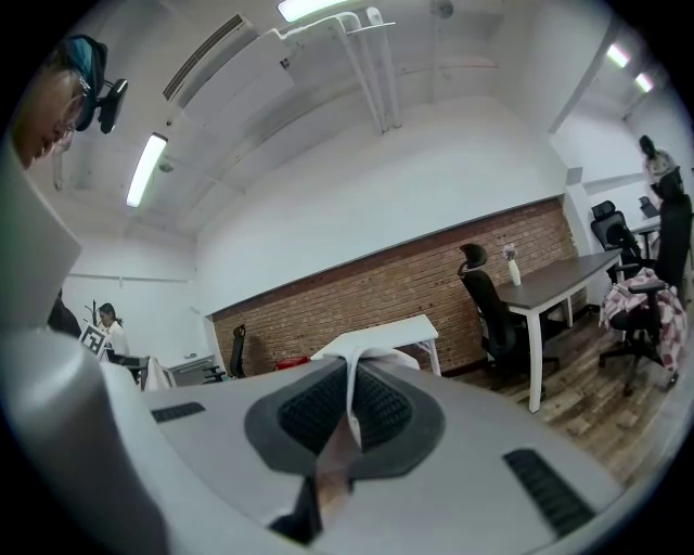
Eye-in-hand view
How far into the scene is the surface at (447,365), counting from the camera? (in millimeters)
Around 1407 millimeters
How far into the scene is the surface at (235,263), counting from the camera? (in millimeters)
Around 2185 millimeters
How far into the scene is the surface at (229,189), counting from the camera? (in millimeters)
Around 2072 millimeters
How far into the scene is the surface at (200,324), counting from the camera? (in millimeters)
Around 2420 millimeters
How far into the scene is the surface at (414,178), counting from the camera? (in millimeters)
Around 1474 millimeters
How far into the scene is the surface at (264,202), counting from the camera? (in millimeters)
Around 2068 millimeters
